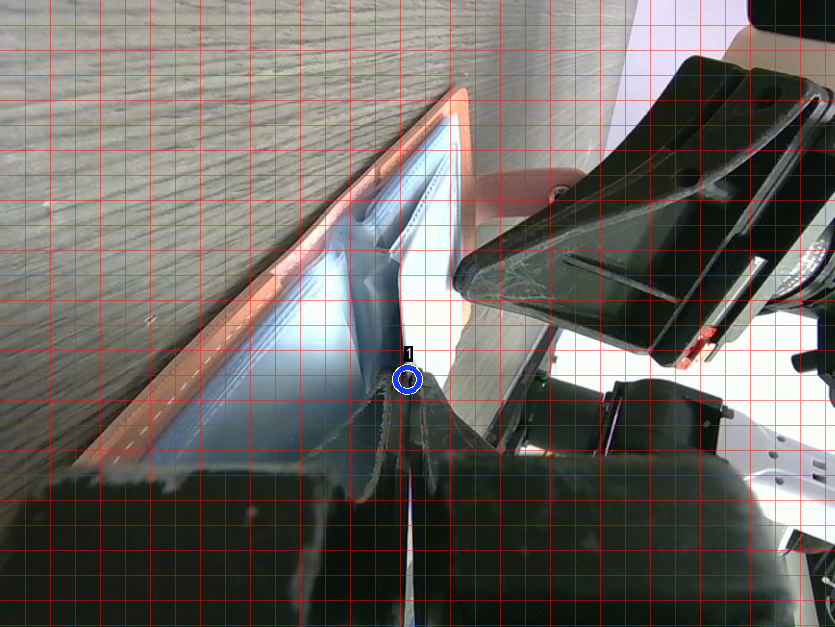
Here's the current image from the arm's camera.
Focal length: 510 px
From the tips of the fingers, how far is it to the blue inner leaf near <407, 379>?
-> 1.6 centimetres
